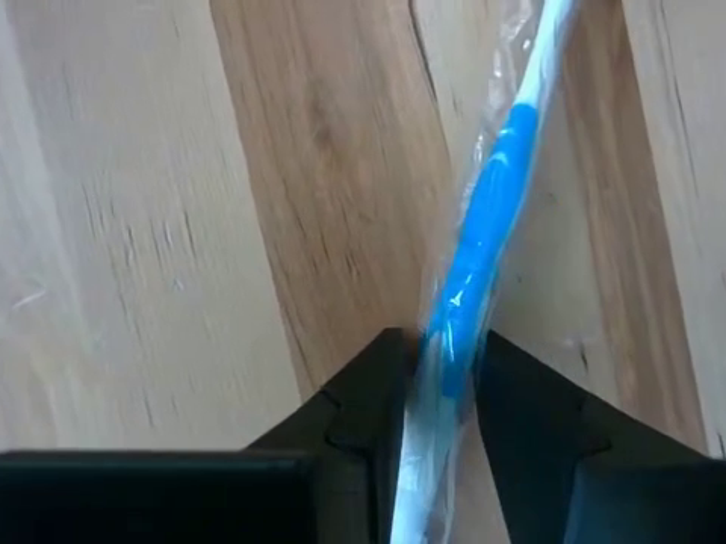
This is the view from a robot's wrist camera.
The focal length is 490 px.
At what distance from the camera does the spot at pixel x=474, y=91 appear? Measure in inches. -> 3.8 inches
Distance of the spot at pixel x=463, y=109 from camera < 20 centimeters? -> yes
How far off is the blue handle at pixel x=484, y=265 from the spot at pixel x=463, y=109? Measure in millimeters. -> 32 millimeters
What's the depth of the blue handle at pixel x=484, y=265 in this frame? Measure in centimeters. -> 9.6 centimeters
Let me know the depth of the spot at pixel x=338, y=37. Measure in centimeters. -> 10.0 centimeters
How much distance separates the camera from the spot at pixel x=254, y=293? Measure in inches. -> 4.1 inches
